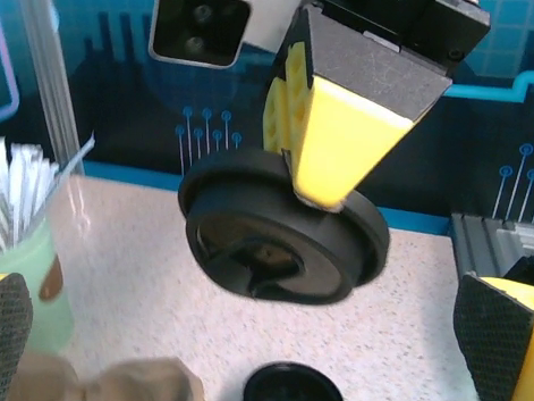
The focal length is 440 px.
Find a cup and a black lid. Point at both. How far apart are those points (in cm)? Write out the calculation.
Cup: pixel (33, 258), depth ≈ 44.5 cm
Black lid: pixel (285, 385), depth ≈ 40.9 cm
Gap across the image ≈ 27.4 cm
Depth gap = 44.5 - 40.9 = 3.6 cm
Distance = sqrt(gap across the image^2 + depth gap^2) = sqrt(27.4^2 + 3.6^2) = 27.6 cm
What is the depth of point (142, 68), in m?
0.79
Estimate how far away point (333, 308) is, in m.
0.54
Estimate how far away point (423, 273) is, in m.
0.59
